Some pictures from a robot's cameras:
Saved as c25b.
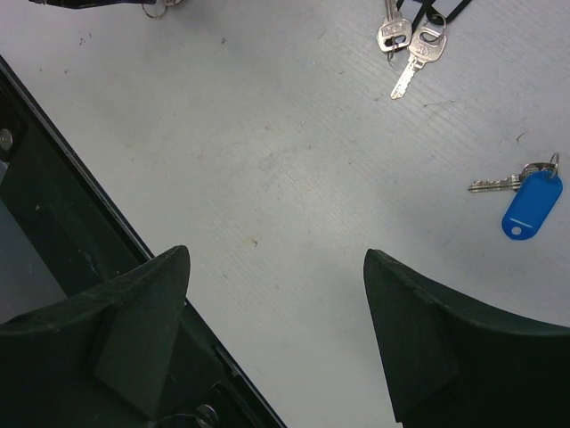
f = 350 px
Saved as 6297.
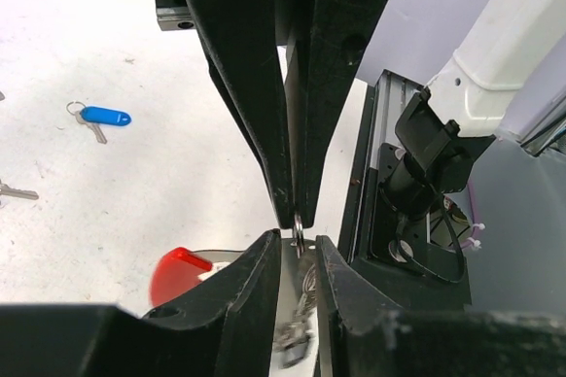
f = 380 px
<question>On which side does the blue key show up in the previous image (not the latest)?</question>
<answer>Right.</answer>
